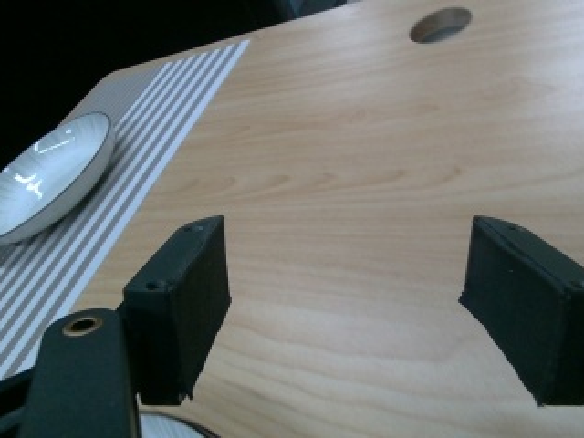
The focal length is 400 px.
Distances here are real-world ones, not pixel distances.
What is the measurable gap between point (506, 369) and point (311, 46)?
343 millimetres

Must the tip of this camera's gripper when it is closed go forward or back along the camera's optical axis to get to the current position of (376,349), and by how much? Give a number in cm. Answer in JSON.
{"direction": "forward", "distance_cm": 6.9}

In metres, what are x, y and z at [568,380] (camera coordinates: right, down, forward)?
(0.049, 0.028, 0.067)

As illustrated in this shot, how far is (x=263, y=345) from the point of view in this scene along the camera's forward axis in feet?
0.689

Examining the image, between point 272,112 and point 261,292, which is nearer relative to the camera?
point 261,292

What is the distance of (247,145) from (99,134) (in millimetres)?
225

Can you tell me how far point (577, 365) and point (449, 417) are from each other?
10.1cm

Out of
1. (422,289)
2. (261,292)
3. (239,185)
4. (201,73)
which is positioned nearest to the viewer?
(422,289)

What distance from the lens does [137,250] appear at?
1.035 ft

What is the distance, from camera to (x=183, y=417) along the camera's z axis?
0.680ft

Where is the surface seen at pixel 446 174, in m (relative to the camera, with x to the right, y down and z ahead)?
(0.088, -0.025, 0.221)

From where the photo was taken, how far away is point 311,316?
207 millimetres

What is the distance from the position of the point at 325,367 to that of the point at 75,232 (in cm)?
29.5

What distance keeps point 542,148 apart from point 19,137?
2.718 ft

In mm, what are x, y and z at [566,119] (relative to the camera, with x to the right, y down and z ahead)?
(149, -54, 205)

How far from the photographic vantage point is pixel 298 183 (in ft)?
0.905

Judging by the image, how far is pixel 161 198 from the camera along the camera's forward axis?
1.139 feet

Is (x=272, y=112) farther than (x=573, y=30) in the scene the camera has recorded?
Yes

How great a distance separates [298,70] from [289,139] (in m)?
0.101

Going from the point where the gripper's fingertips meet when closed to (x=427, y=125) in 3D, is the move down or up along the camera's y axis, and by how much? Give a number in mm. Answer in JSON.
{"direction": "up", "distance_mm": 67}

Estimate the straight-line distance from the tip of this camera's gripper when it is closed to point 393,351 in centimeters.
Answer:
8.9

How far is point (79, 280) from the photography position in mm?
328

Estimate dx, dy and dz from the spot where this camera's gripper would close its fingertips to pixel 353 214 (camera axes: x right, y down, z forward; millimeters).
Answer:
(21, -9, 124)

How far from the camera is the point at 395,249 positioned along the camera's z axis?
0.208 meters

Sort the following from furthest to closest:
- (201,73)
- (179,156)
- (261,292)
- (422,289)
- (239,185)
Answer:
(201,73), (179,156), (239,185), (261,292), (422,289)

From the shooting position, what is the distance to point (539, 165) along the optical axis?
19.6cm

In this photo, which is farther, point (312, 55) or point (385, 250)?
point (312, 55)
